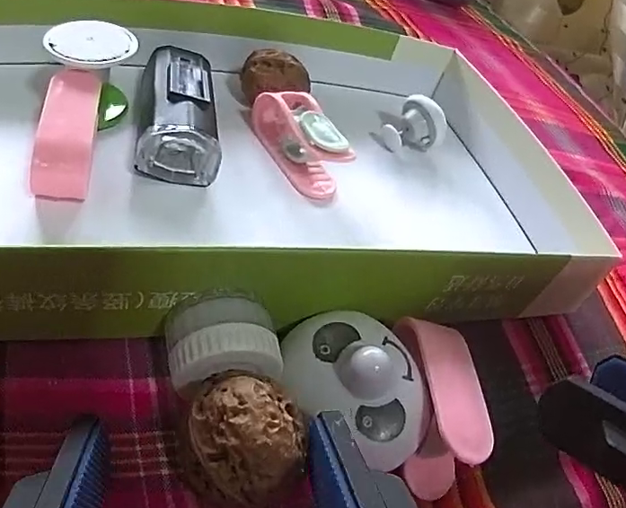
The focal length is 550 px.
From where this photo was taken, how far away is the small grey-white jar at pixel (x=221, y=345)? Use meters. 0.120 meters
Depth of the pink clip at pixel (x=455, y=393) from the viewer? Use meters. 0.138 meters
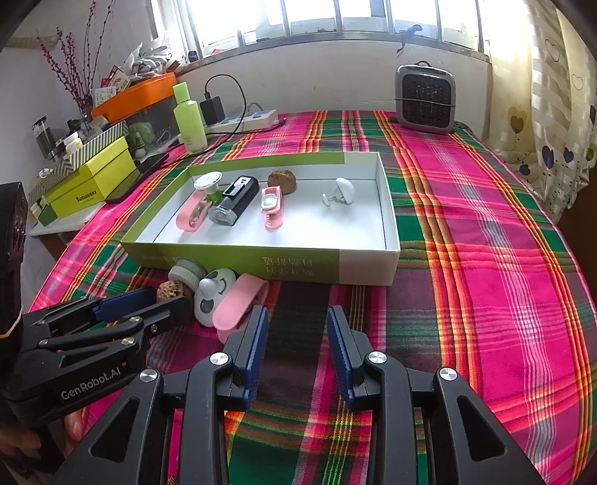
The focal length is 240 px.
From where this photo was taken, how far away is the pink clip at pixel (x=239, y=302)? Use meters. 0.141 meters
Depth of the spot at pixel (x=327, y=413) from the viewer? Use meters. 0.105 meters
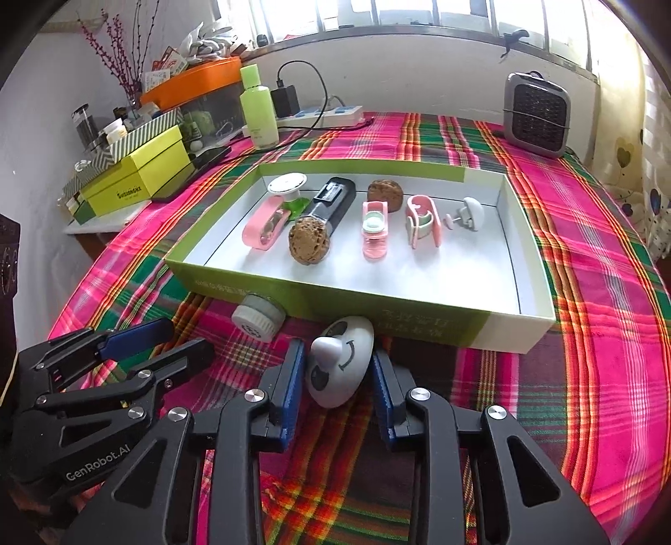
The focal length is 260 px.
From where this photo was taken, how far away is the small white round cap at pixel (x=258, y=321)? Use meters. 0.131 meters
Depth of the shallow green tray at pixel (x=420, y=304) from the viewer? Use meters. 0.106 meters
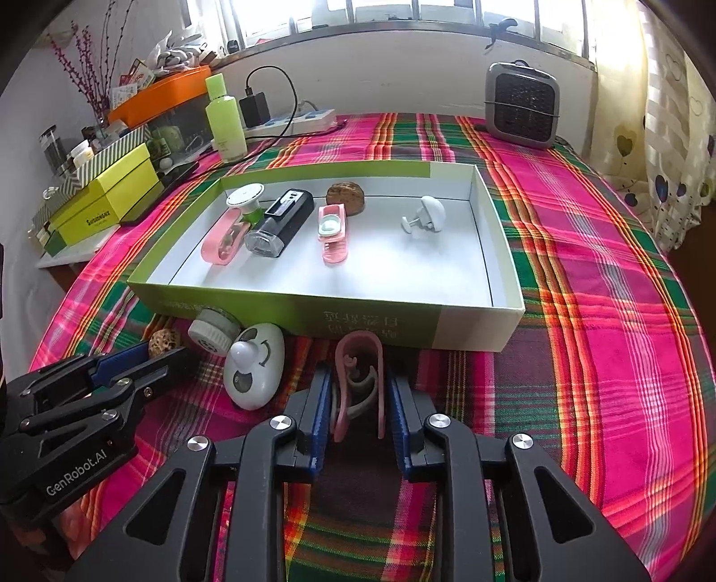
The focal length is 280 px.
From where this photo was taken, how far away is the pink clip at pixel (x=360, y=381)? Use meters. 0.120 meters
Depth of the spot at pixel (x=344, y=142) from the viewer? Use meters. 0.349 meters
